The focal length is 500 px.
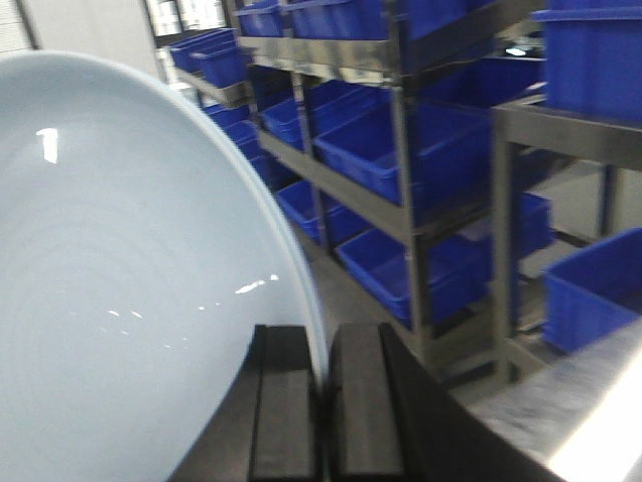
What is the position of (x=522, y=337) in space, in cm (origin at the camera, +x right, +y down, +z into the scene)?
(43.1, 20.6, 108.6)

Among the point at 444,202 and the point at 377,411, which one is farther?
the point at 444,202

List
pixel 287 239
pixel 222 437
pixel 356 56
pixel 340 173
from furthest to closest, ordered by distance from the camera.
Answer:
pixel 340 173 → pixel 356 56 → pixel 287 239 → pixel 222 437

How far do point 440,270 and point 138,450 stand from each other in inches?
60.42

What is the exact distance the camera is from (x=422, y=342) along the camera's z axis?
1.385m

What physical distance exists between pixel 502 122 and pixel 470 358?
3.071ft

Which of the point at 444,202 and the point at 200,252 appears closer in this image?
the point at 200,252

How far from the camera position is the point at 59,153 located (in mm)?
167

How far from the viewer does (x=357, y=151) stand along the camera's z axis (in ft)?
5.445

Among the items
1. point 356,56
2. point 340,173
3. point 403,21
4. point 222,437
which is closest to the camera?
point 222,437

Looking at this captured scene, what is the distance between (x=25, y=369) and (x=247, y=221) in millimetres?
91

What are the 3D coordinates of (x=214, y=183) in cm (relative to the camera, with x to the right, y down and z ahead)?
(-3.3, -1.8, 15.4)

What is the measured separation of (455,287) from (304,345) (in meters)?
1.427

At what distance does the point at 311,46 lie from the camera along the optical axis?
147.5 centimetres

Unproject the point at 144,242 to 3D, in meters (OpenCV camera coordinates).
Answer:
(-0.056, 0.000, 0.160)

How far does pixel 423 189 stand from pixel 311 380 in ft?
3.825

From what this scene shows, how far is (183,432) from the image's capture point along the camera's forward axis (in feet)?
0.532

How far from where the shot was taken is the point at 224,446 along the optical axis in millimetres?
78

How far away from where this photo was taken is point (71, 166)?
16.6cm

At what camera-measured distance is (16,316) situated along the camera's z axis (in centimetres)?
16.9

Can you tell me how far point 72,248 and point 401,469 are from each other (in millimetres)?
133

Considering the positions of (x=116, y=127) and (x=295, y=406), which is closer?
(x=295, y=406)

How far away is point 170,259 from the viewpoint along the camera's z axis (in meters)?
0.159
